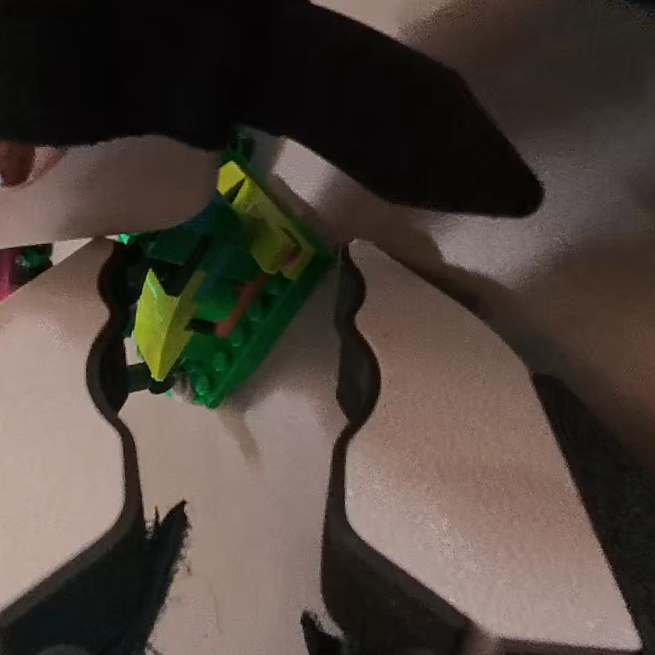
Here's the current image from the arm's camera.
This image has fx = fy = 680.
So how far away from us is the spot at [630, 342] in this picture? 0.111 metres.
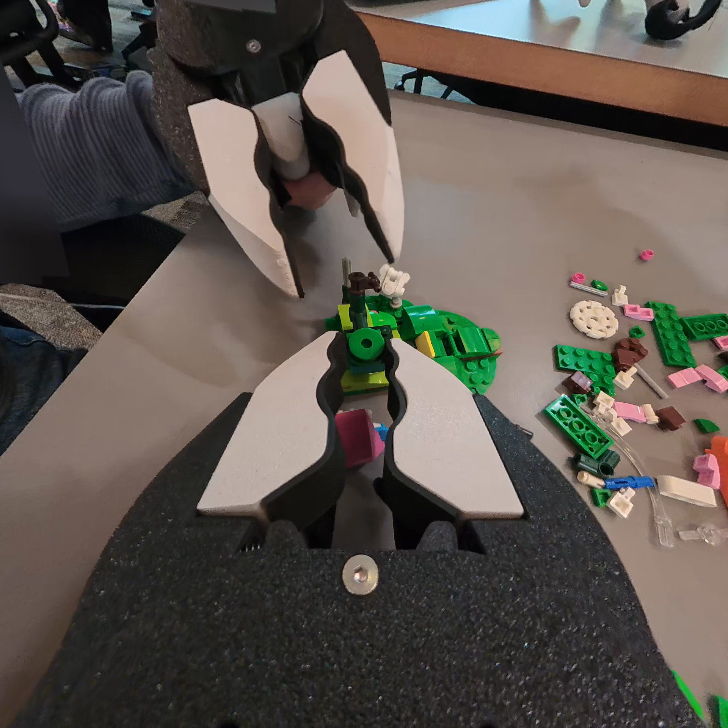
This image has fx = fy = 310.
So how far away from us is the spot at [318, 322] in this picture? 0.189 metres.
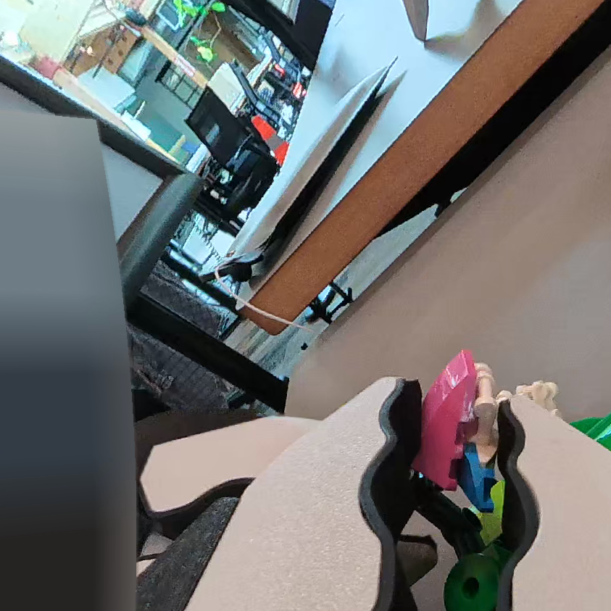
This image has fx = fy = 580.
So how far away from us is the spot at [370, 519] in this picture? 0.084 metres.
